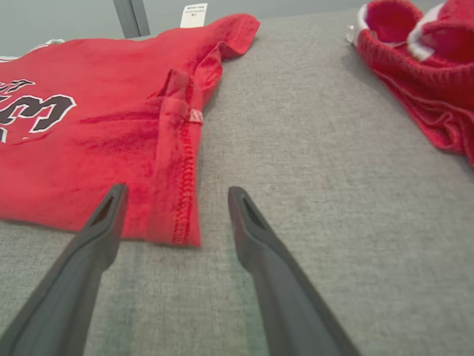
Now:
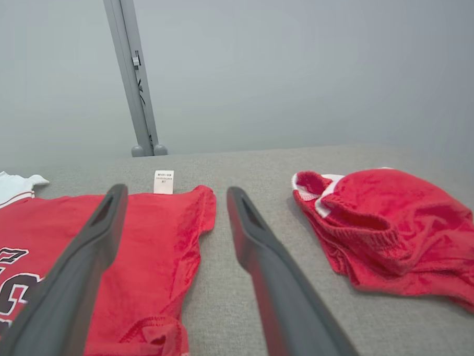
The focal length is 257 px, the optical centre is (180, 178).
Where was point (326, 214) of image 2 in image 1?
[427, 53]
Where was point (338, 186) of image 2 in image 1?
[446, 10]
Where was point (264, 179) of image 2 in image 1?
[301, 38]
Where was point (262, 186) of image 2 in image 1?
[300, 45]
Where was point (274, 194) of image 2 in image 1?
[321, 54]
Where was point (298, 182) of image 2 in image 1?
[369, 19]
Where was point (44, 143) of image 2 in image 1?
[14, 50]
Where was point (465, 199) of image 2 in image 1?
out of view
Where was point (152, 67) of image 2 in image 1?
out of view
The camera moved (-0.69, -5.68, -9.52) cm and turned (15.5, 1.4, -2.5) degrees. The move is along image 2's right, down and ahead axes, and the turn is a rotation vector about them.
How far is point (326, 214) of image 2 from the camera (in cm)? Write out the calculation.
Match in image 1: (427, 53)
Lens distortion: too large to triangulate
Depth by eye ≈ 24.0 cm
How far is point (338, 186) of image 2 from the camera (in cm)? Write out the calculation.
Match in image 1: (446, 10)
Lens distortion: too large to triangulate
Depth by eye ≈ 25.0 cm
